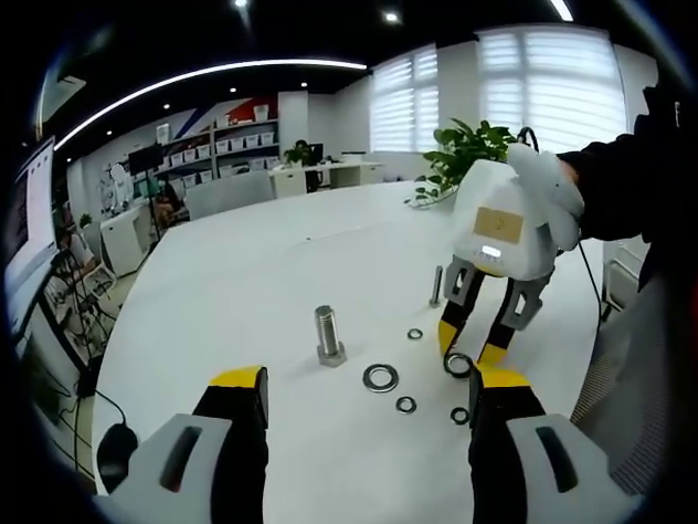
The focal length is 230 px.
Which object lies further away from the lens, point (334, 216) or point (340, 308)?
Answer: point (334, 216)
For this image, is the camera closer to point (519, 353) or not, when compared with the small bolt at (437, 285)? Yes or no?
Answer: yes
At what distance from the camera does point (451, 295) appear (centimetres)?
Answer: 19.1
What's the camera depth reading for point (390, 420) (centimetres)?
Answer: 16.9
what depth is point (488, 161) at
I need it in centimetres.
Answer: 11.3
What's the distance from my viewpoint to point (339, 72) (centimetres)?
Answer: 378.7
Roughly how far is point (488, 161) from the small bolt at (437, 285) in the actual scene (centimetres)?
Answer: 20.6
